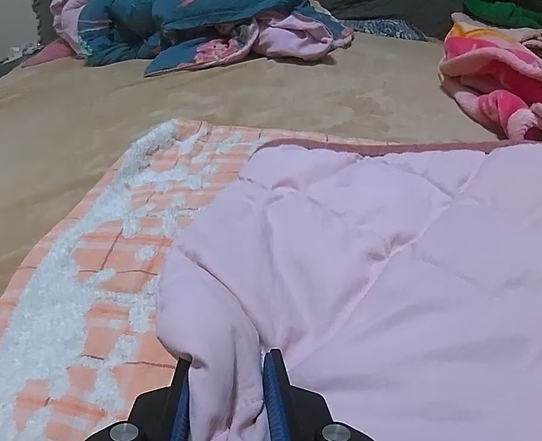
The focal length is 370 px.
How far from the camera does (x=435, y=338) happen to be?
0.358 ft

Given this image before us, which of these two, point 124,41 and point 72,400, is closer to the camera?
point 72,400

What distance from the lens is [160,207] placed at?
313 millimetres

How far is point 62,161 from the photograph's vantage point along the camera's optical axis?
1.376ft

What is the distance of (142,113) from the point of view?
542mm

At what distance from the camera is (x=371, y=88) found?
2.170ft

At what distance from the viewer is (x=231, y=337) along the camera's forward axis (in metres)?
0.103

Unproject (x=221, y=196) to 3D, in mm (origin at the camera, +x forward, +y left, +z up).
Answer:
(180, 24, 12)

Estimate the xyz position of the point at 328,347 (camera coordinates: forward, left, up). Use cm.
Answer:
(10.9, -1.9, -3.9)

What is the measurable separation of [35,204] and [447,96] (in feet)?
2.480

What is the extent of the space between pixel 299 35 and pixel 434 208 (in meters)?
0.742

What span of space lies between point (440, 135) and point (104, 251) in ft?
1.544

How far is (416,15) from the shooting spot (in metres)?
1.450

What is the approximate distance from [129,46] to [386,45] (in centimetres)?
82.8

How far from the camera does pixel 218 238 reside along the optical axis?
0.145 meters

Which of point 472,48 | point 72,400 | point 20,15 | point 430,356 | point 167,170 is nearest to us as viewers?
point 430,356

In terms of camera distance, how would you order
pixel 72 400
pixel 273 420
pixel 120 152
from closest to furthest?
pixel 273 420, pixel 72 400, pixel 120 152

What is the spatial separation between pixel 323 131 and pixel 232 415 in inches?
16.74

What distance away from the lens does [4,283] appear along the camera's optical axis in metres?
0.239

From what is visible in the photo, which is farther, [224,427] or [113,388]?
[113,388]

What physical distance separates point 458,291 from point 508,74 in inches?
24.15

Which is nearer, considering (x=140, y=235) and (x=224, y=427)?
(x=224, y=427)

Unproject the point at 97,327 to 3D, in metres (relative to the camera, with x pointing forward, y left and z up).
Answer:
(0.208, 0.110, -0.066)
